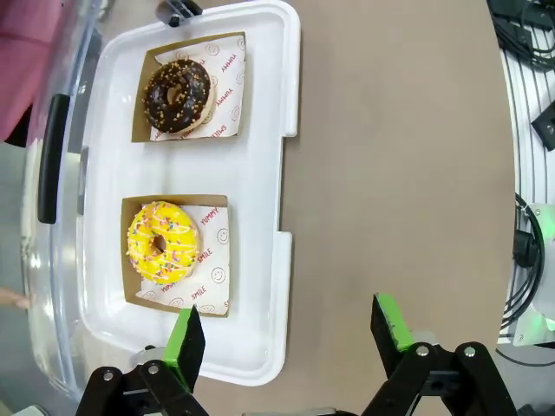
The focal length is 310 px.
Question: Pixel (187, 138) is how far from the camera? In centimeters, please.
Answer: About 35.5 centimeters from the camera.

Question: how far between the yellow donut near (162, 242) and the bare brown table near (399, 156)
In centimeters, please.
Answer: Roughly 28.7 centimeters.

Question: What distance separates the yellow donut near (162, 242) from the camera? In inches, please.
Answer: Depth: 14.1 inches.

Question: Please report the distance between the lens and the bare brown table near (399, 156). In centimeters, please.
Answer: Around 31.2 centimeters.

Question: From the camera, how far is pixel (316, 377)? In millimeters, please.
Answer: It's roughly 327 millimeters from the lens.

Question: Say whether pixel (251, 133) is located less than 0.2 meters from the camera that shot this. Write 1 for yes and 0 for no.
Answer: 0

